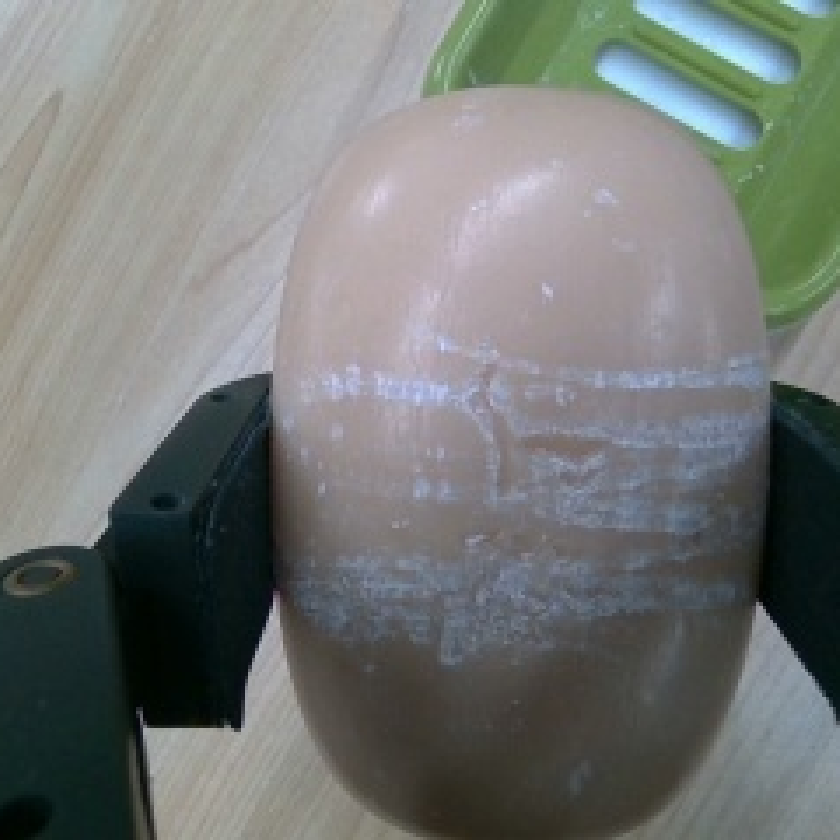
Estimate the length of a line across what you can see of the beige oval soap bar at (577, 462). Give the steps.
Real size: about 5.2 cm
Edges: (274, 462), (764, 462)
Size in the image = 764 - 274 = 490 px
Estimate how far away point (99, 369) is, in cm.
19.5
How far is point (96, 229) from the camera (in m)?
0.196
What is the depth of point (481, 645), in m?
0.075
